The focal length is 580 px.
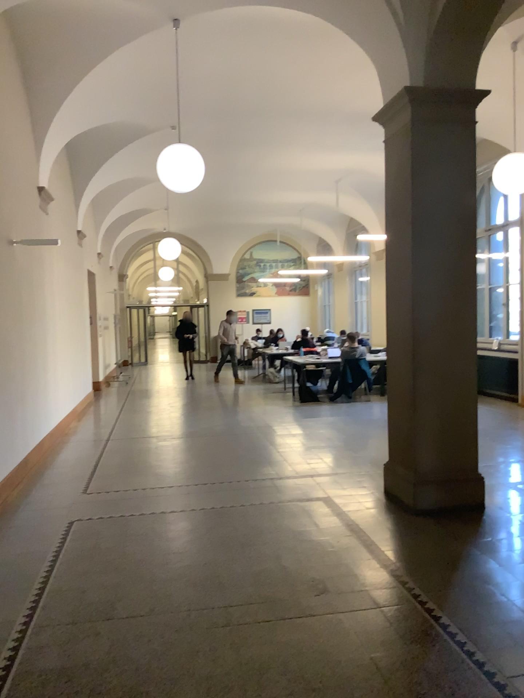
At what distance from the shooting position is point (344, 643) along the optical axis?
107 inches

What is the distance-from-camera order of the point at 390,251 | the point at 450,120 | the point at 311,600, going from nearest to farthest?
the point at 311,600
the point at 450,120
the point at 390,251

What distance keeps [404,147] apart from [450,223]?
734mm

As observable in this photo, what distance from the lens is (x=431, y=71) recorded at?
4445 millimetres

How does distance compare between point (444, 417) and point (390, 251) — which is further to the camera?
point (390, 251)

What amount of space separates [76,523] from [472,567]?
9.30 ft

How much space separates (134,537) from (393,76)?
415 cm

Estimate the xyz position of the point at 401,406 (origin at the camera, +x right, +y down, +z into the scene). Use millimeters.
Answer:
(1180, 546, 4867)

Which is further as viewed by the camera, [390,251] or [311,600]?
[390,251]

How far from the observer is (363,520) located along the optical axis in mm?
4348

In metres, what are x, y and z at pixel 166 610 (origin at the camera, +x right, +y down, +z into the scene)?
(-0.50, 1.43, 3.08)

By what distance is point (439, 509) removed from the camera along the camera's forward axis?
4.51m

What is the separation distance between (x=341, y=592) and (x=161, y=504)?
2.03 meters

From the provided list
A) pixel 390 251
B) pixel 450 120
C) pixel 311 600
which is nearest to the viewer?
pixel 311 600

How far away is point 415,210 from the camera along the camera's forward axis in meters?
4.55

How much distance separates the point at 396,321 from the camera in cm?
484

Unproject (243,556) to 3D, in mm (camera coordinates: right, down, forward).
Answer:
(-116, 1395, 3754)

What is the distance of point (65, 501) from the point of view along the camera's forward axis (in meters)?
4.93

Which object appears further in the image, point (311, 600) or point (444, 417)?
point (444, 417)

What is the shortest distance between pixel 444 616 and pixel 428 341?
2170 mm

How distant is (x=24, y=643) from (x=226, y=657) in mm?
1006

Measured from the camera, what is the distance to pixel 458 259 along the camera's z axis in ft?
14.8

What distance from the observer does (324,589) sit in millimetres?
3271
